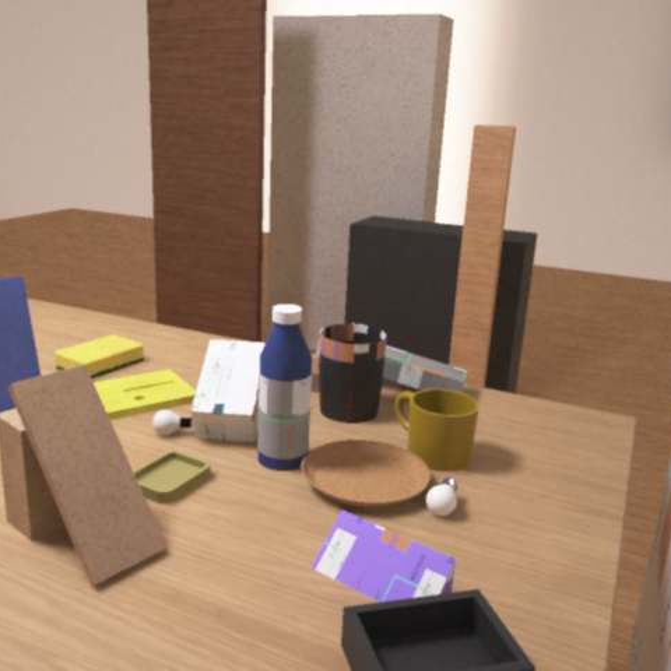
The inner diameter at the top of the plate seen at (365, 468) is 5.2 inches.
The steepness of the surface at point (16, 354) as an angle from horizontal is 62 deg.
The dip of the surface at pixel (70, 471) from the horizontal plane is 50 deg.
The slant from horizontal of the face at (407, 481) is 2 deg.
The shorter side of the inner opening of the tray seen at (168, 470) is 2.0 inches.
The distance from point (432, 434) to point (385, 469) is 2.6 inches.
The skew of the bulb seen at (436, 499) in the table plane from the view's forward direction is 21 deg.
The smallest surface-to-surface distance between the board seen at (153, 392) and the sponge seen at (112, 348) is 1.6 inches.
